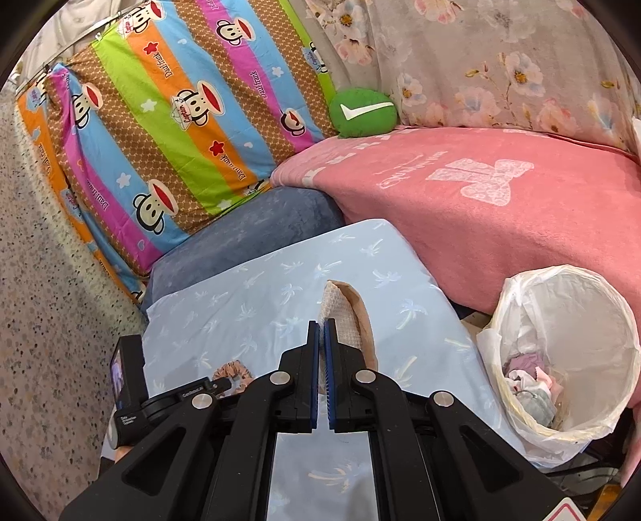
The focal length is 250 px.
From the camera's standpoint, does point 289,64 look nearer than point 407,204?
No

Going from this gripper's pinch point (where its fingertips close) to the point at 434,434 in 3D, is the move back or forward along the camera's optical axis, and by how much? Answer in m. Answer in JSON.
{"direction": "back", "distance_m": 0.069}

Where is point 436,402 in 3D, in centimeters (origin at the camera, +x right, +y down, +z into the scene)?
(3.7, 4.2, 6.5)

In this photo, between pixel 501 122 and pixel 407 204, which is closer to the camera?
pixel 407 204

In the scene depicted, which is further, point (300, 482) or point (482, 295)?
point (482, 295)

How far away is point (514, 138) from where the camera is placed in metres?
0.553

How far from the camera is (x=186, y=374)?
0.356 metres

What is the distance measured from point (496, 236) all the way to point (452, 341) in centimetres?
22.0

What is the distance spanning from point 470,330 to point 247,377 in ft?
1.571

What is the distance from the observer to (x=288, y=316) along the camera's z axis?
39.0cm

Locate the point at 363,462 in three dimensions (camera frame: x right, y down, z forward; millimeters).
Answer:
(40, 186, 185)

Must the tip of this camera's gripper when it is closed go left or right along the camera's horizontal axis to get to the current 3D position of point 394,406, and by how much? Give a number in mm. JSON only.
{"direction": "right", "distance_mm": 20}

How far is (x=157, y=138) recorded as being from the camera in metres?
0.706

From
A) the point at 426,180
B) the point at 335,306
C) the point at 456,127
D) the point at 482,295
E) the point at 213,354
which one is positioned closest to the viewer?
the point at 335,306

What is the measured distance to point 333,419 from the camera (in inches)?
2.65

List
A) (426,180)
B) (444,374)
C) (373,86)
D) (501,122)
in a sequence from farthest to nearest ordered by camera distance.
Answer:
(373,86), (501,122), (426,180), (444,374)

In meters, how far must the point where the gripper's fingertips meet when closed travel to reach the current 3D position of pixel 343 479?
0.173

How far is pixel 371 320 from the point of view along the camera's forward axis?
0.326 metres

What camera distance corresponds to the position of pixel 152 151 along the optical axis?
0.717m

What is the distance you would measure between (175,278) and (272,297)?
1.478 feet

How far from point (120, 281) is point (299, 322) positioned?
91.6 centimetres

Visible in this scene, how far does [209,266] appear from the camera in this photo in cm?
70.2

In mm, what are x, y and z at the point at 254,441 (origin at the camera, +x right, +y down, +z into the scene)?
(-18, 45, 52)

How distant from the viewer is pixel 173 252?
90.9cm

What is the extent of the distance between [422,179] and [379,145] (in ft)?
1.450

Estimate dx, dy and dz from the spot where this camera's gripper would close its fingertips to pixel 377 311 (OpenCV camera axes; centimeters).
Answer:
(7.6, 2.1, 20.5)

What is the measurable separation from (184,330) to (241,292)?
155 millimetres
